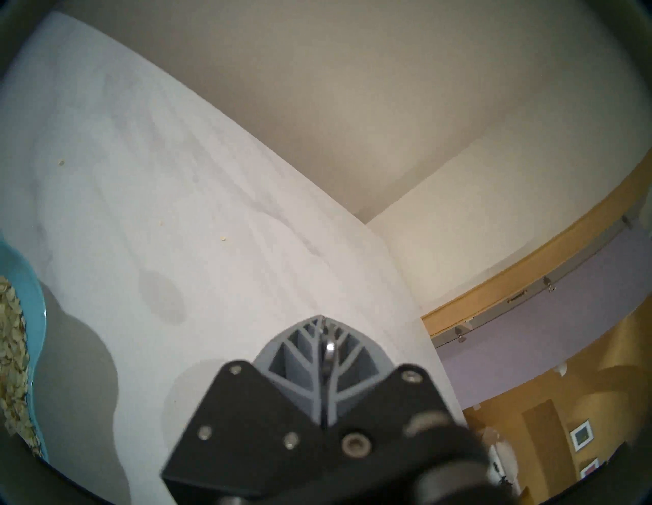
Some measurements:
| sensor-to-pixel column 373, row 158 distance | 42.0in |
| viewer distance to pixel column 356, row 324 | 20.7in |
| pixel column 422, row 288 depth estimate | 41.6in |
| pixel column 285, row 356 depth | 3.8in |
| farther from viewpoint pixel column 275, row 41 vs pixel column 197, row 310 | Pixel column 275, row 41 |
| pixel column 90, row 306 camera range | 7.1in |
